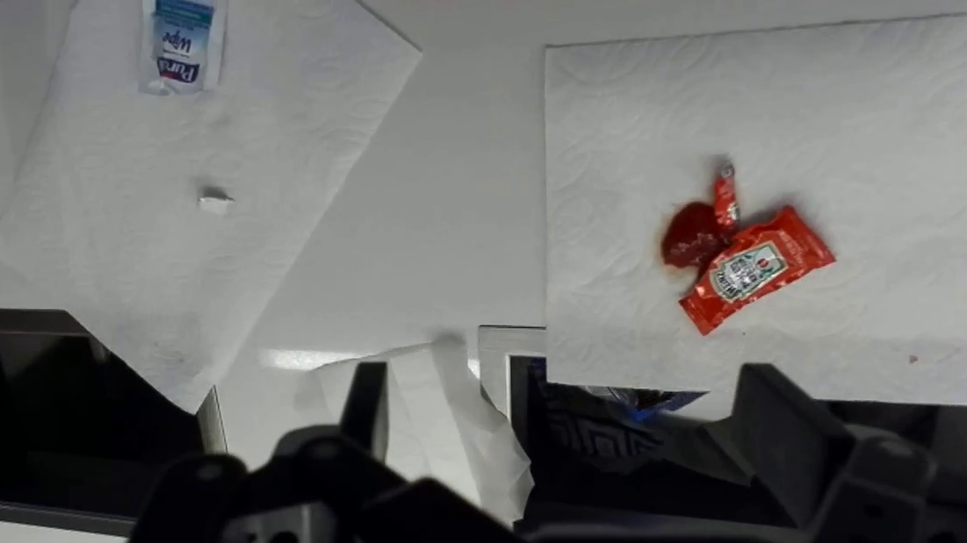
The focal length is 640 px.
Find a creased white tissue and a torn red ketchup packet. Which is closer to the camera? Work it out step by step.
Creased white tissue: at (162, 270), depth ≈ 41.3 cm
Torn red ketchup packet: at (775, 251), depth ≈ 31.3 cm
Comparison: 31.3 < 41.3
Answer: torn red ketchup packet
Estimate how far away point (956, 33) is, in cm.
27.1
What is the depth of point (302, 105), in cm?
35.4
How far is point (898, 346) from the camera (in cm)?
31.7
